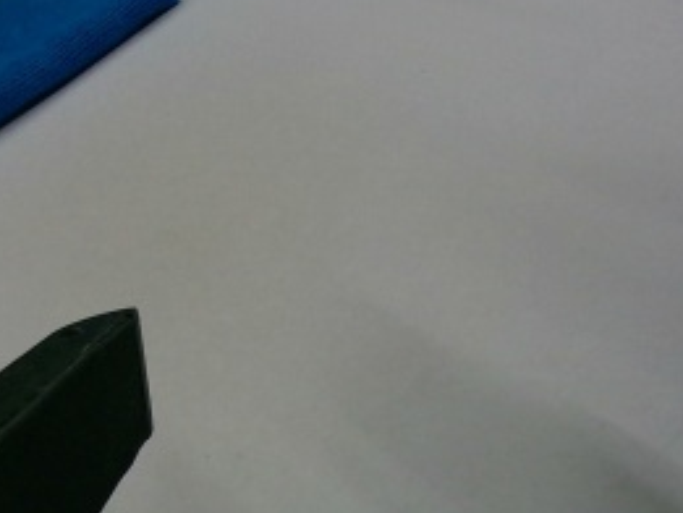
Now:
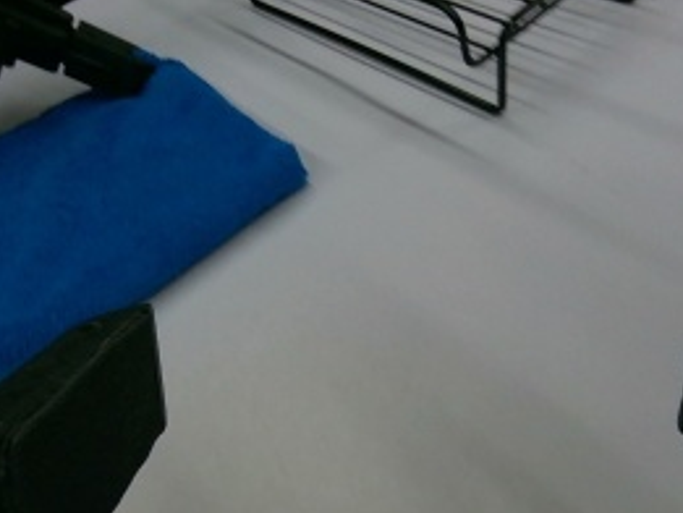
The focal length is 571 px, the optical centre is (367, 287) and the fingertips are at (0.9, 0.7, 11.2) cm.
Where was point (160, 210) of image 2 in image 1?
[64, 24]
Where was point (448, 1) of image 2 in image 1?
out of view
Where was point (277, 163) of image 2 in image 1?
out of view
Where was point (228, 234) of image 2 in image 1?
[118, 38]
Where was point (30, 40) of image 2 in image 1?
out of view
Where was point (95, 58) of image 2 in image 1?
out of view
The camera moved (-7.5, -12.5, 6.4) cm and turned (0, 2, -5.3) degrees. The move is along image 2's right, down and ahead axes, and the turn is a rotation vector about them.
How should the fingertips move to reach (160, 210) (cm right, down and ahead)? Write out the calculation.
Same point in image 1: (64, 24)
Lens distortion: small
Without the rotation = (64, 24) rotated by (0, -2, 5.3) degrees = (64, -9)
Disparity in y = -9 − 210 = -219 px
Pixels from centre = -9 − 287 = -296 px
Depth = (focal length × move down − pixels from centre × move ahead) ÷ disparity = (571 × (-12.5) − (-296) × 6.4) ÷ (-219) = (-7137.5 − (-1894.4)) ÷ (-219) = -5243.1 ÷ (-219) = 23.9 cm
Right of the camera = (x − centre x) × depth ÷ focal length = (160 − 367) × 23.9 ÷ 571 = -8.7 cm
Down from the camera = (y − centre y) × depth ÷ focal length = (210 − 287) × 23.9 ÷ 571 = -3.2 cm
Offset = (right, down, depth) − fingertips = (-8.7, -3.2, 23.9) − (0.9, 0.7, 11.2) = (-9.6, -3.9, 12.7) cm
If I closed now, would that point be between the fingertips? no
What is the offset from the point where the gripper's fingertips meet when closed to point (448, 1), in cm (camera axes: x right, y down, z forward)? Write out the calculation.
Same point in image 1: out of view, so can't triangulate
Estimated depth ≈ 29.8 cm
Right of the camera ≈ 4.3 cm
Down from the camera ≈ -15.1 cm
Offset = (right, down, depth) − fingertips = (4.3, -15.1, 29.8) − (0.9, 0.7, 11.2) = (3.4, -15.8, 18.6) cm
If I closed now, would that point be between the fingertips? no
